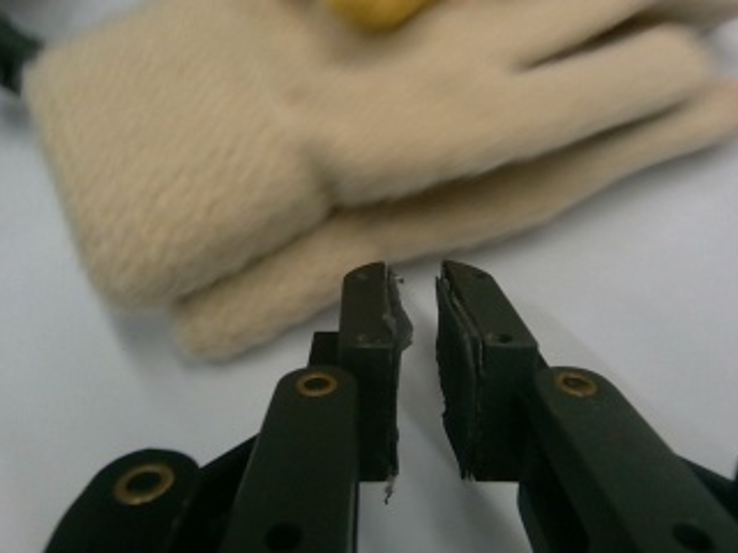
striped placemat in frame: no
the glove at (321, 148) z distance from camera (metres): 0.095
